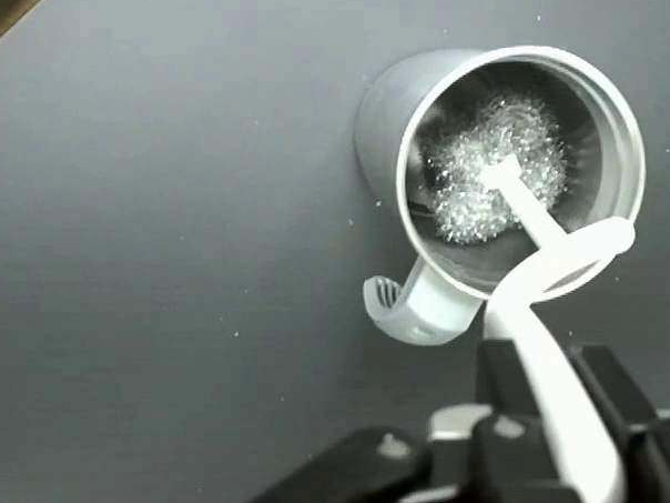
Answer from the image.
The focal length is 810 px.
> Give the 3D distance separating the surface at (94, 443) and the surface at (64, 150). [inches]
Approx. 7.3in
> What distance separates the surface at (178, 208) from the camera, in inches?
Approx. 19.8in
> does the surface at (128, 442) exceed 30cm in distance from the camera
Yes
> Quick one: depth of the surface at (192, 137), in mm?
Approx. 496mm
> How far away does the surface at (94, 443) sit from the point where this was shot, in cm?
Approx. 53.3cm
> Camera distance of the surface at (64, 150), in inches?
Approx. 19.6in
